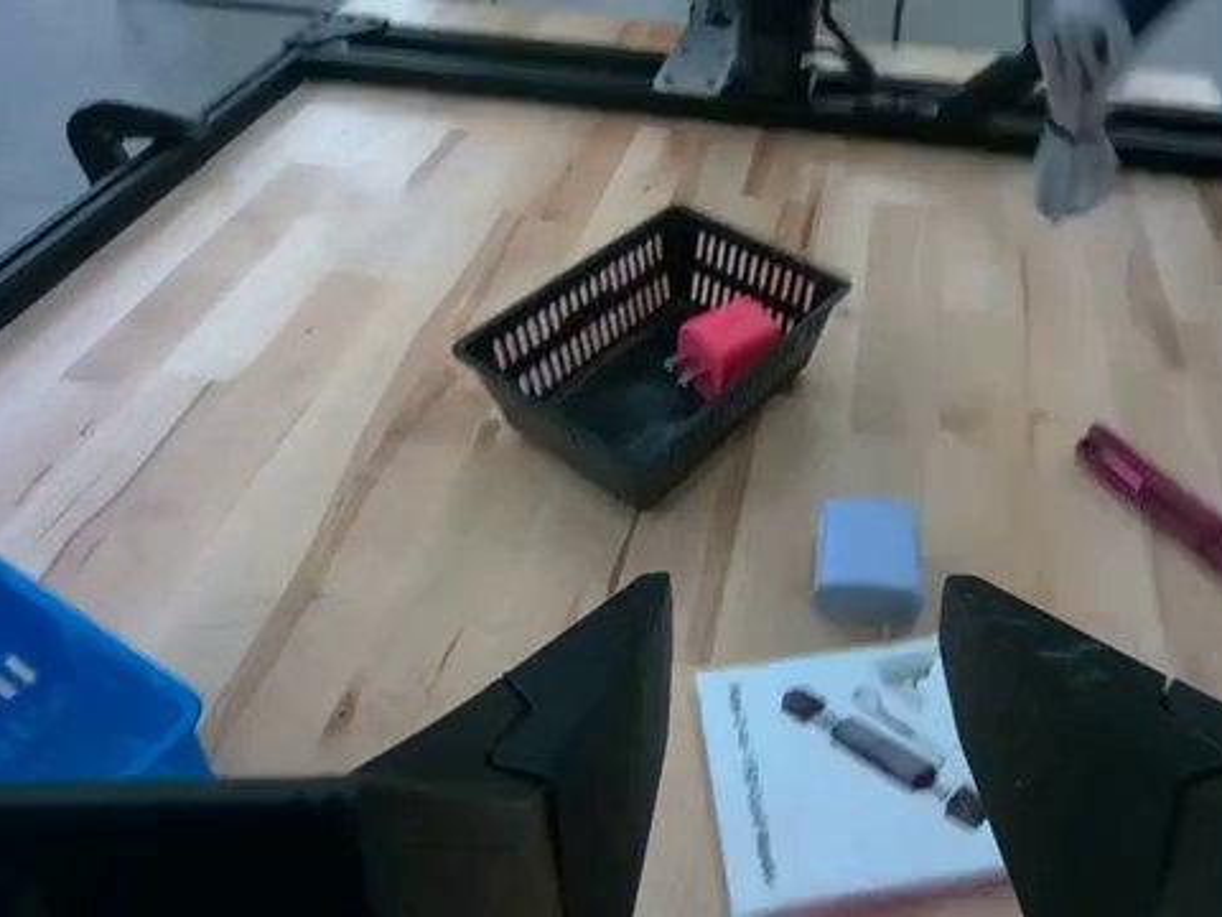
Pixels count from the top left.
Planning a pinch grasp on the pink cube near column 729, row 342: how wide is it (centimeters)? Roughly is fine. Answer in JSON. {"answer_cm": 4}
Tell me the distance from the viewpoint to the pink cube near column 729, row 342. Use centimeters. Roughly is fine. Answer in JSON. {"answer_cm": 39}
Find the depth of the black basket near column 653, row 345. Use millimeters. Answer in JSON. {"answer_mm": 438}
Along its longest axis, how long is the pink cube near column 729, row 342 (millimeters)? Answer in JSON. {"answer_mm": 55}
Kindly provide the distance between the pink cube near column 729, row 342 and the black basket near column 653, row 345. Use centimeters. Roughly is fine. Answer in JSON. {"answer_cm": 6}
